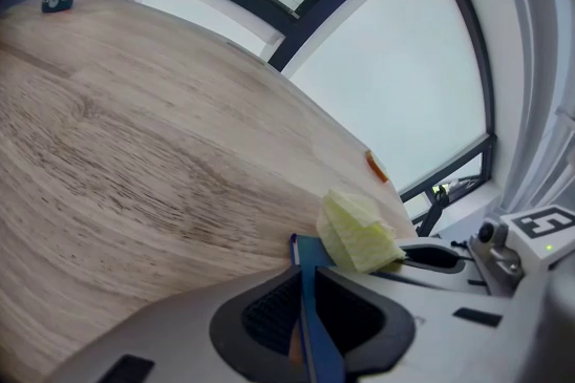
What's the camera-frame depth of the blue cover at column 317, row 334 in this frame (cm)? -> about 9.6 centimetres
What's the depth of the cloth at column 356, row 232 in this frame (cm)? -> about 11.0 centimetres
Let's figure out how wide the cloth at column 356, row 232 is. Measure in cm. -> about 5.0 centimetres
